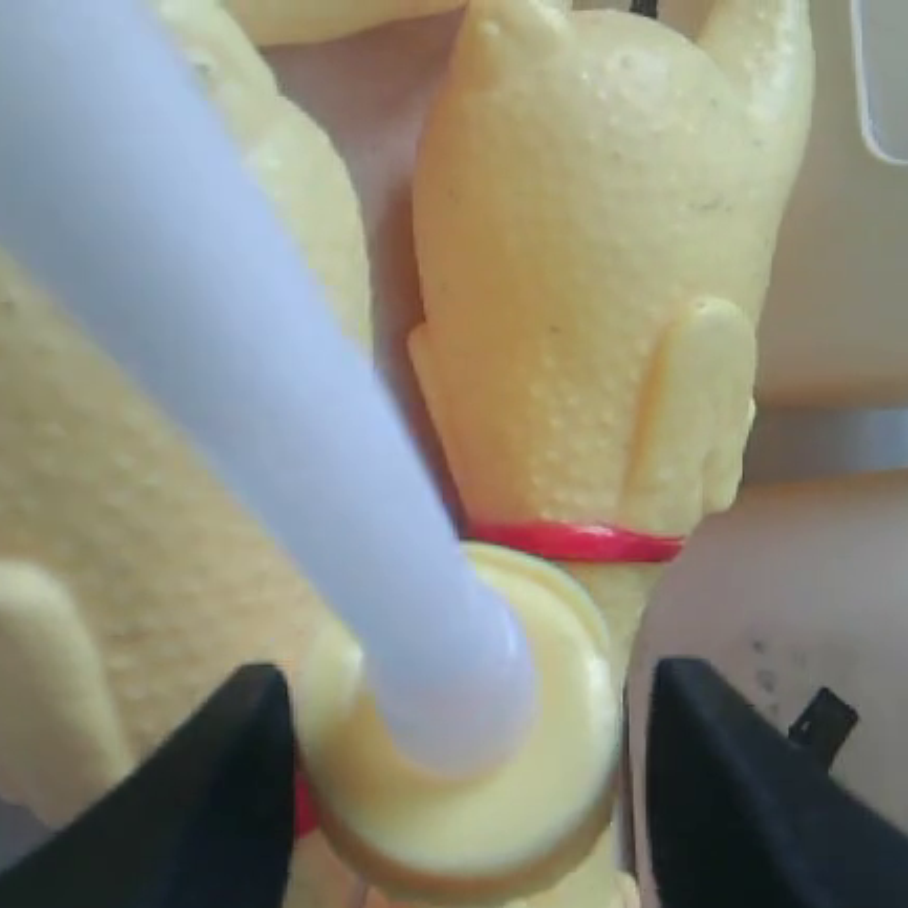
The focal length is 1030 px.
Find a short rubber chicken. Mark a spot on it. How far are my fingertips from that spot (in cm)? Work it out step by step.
Where the fingertips would meet: pixel (467, 733), depth: about 12.0 cm
Short rubber chicken: pixel (609, 162), depth: about 20.9 cm
Forward = object depth - fingertip depth = 20.9 - 12.0 = 8.9 cm
Right of the fingertips: about 2.8 cm
Down from the fingertips: about -9.2 cm
Straight-line distance = sqrt(forward^2 + right^2 + down^2) = sqrt(8.9^2 + 2.8^2 + (-9.2)^2) = 13.1 cm
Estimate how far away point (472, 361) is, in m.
0.233
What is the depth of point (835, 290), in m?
0.258
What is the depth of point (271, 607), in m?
0.149
